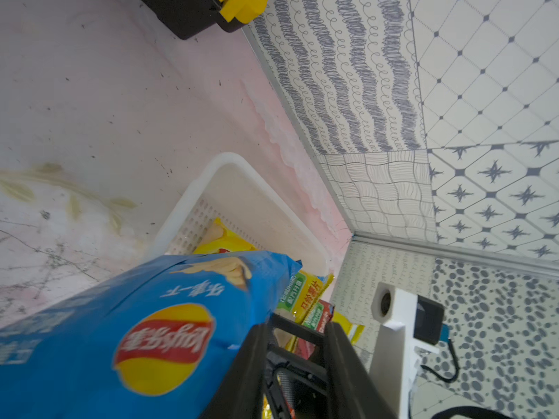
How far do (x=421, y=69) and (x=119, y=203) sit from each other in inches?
18.88

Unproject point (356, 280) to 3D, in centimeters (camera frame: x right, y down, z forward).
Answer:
(27.8, 23.5, 82.3)

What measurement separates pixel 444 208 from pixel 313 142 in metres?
0.373

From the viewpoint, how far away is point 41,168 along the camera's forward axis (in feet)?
0.848

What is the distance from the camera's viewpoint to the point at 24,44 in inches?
9.52

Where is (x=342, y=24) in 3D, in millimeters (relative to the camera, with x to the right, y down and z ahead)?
(103, -280, 366)

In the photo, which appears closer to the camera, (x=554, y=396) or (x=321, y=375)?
(x=321, y=375)

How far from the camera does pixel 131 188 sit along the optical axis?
31.8 centimetres

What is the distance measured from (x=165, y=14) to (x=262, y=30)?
193mm

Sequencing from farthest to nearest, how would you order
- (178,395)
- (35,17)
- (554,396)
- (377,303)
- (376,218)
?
(376,218) > (554,396) > (35,17) > (377,303) > (178,395)

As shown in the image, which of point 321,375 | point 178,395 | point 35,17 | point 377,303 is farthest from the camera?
point 35,17

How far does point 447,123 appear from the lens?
40.8 cm

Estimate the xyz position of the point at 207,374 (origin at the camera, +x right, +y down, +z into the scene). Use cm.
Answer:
(-2.7, 6.0, 9.5)

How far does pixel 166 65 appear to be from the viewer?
13.21 inches

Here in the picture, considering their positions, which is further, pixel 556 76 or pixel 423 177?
pixel 423 177

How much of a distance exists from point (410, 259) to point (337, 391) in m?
0.819

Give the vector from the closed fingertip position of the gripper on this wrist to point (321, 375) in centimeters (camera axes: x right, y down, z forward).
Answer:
(2.0, 4.7, 4.9)

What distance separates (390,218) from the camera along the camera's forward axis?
2.371 feet

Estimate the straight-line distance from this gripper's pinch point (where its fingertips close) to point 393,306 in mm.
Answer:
123

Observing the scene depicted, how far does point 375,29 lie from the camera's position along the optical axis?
350mm

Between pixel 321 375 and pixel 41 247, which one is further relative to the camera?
pixel 41 247

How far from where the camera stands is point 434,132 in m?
0.432

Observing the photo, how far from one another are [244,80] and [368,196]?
1.500 ft

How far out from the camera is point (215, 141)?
0.401 metres

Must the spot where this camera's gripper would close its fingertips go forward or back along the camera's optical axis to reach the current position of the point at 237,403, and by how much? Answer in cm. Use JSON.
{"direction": "back", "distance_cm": 3.5}

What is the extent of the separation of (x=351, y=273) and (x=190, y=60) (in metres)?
0.761

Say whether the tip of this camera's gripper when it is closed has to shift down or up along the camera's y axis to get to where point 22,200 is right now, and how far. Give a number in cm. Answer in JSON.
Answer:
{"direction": "up", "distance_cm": 5.7}
